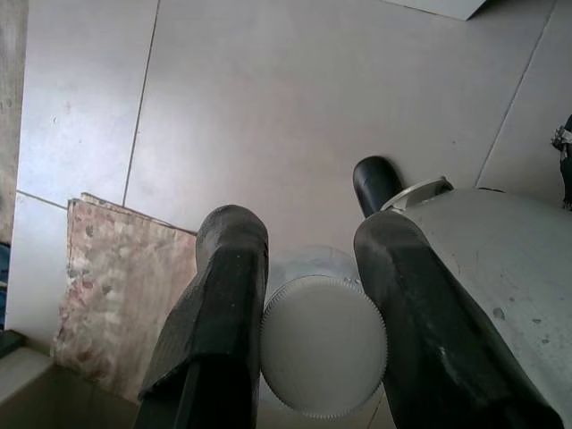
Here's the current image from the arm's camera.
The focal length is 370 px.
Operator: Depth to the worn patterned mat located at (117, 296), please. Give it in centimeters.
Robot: 76.7 cm.
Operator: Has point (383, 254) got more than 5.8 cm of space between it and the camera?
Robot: Yes.
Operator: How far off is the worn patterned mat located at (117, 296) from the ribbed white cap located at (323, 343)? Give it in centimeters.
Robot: 80.1 cm.
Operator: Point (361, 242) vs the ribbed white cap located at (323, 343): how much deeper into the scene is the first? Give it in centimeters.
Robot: 2.3 cm.
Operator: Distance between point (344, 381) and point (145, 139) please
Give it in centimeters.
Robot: 68.6 cm.
